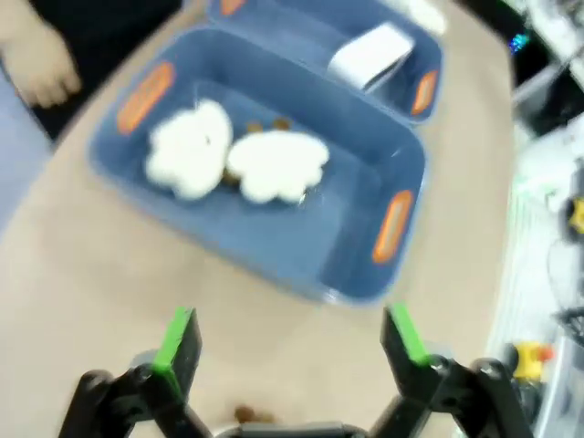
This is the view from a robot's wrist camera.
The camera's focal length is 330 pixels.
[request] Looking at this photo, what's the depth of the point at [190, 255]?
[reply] Around 319 mm
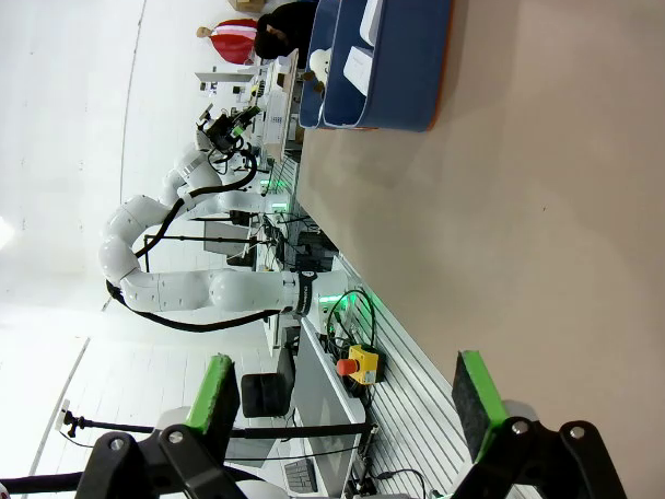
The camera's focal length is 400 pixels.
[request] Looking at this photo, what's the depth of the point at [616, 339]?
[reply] Around 216 mm
